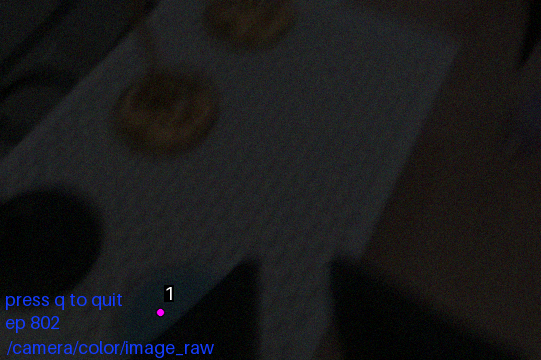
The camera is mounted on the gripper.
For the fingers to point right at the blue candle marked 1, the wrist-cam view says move down.
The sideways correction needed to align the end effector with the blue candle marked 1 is 4.6 centimetres to the left.
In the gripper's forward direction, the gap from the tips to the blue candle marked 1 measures 4.9 centimetres.
